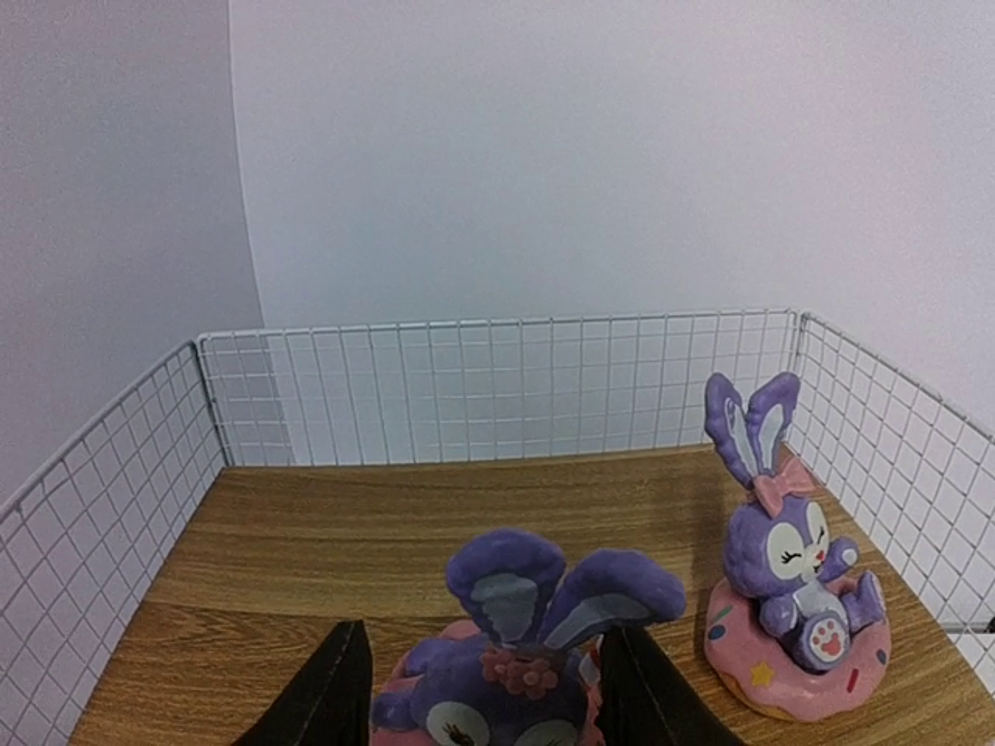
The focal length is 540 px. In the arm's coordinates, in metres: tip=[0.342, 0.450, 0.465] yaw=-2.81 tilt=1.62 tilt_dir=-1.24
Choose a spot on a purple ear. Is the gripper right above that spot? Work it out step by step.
Purple ear: at (502, 575)
Where the gripper would land: below the image
Gap right in the image ~ 0.005 m
Gap up in the image ~ -0.009 m, ignoring height (the point only appears above the landing spot because of the viewpoint)
Image right, in the arm's axes = (cos(yaw), sin(yaw)) = (cos(-2.81), sin(-2.81)) = (-0.946, -0.326)
Image up, in the arm's axes = (-sin(yaw), cos(yaw)) = (0.326, -0.946)
Move = gap right * image right + gap up * image up = 0.005 * (-0.946, -0.326) + (-0.009) * (0.326, -0.946) = (-0.008, 0.007) m
Target = tip + move = (0.342, 0.450) + (-0.008, 0.007) = (0.334, 0.457) m
Length of the move = sqrt((-0.008)**2 + 0.007**2) = 0.011 m
Lined up (within 0.02 m)? 0.011 < 0.02, so yes
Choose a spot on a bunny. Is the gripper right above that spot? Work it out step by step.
Bunny: at (782, 558)
Where the gripper would land: below the image
Gap right in the image ~ 0.080 m
Gap up in the image ~ 0.027 m
Image right, in the arm's axes = (cos(yaw), sin(yaw)) = (cos(-2.81), sin(-2.81)) = (-0.946, -0.326)
Image up, in the arm's axes = (-sin(yaw), cos(yaw)) = (0.326, -0.946)
Move = gap right * image right + gap up * image up = 0.080 * (-0.946, -0.326) + 0.027 * (0.326, -0.946) = (-0.067, -0.052) m
Target = tip + move = (0.342, 0.450) + (-0.067, -0.052) = (0.275, 0.398) m
Length of the move = sqrt((-0.067)**2 + (-0.052)**2) = 0.085 m
Lined up (within 0.02 m)? 0.085 >= 0.02, so no
